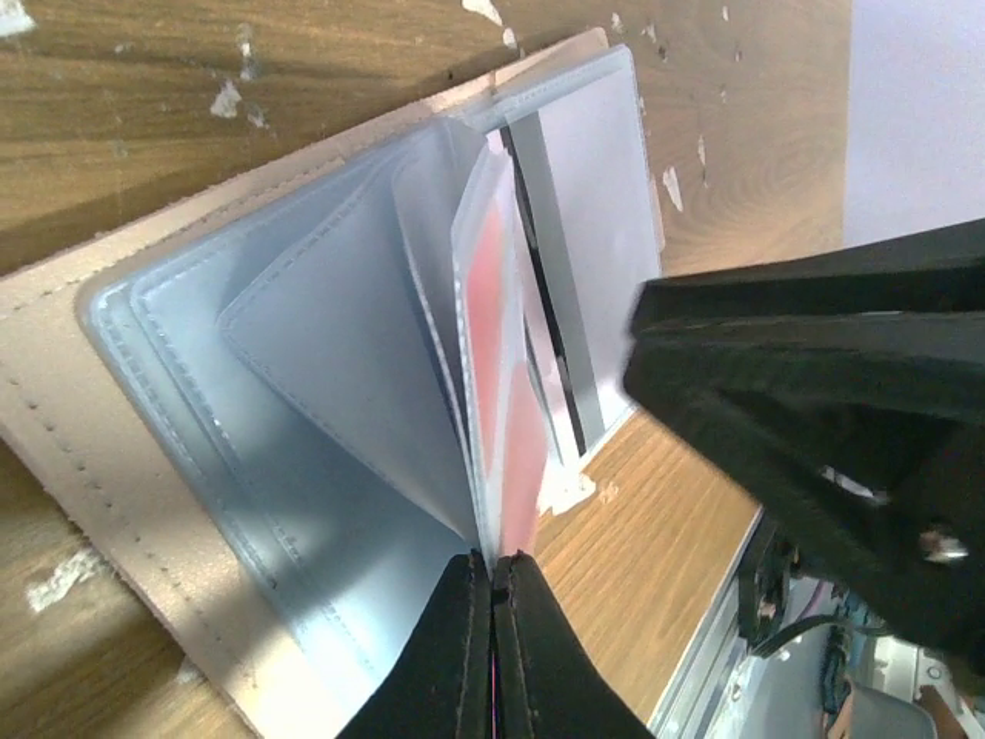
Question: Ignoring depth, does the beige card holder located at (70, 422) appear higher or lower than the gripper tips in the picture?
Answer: In the picture, the beige card holder located at (70, 422) appears higher than the gripper tips.

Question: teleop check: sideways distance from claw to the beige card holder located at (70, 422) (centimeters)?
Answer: Estimate: 5.1 cm left.

